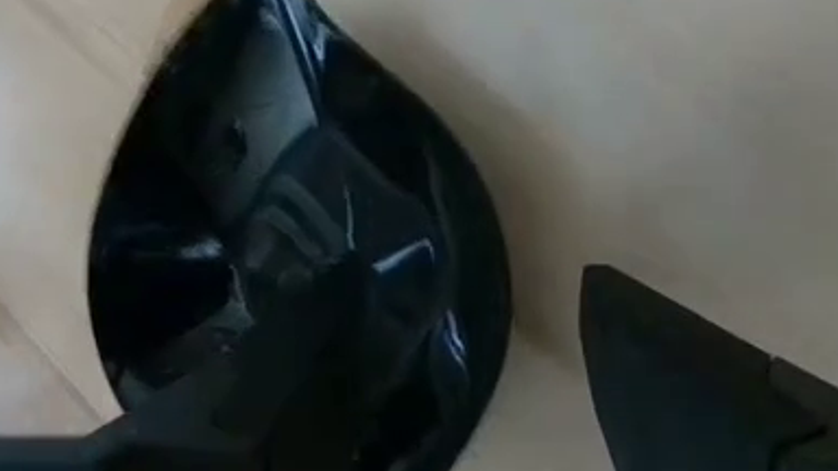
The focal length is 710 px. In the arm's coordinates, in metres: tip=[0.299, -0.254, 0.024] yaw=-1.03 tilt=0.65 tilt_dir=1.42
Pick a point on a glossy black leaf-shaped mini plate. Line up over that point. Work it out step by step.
Glossy black leaf-shaped mini plate: pixel (291, 251)
Spot straight below the gripper: (524, 292)
Gap right in the picture ≈ -0.043 m
Gap up in the picture ≈ 0.007 m
Picture right, in the arm's axes = (cos(yaw), sin(yaw)) = (cos(-1.03), sin(-1.03)) = (0.515, -0.857)
Picture up, in the arm's axes = (-sin(yaw), cos(yaw)) = (0.857, 0.515)
Move = gap right × picture right + gap up × picture up = -0.043 × (0.515, -0.857) + 0.007 × (0.857, 0.515) = (-0.016, 0.040) m
Goal = tip + move = (0.299, -0.254) + (-0.016, 0.040) = (0.283, -0.214) m
Length of the move = √((-0.016)² + 0.040²) = 0.043 m
Lined up to begin with (within 0.02 m)? 0.043 ≥ 0.02, so no
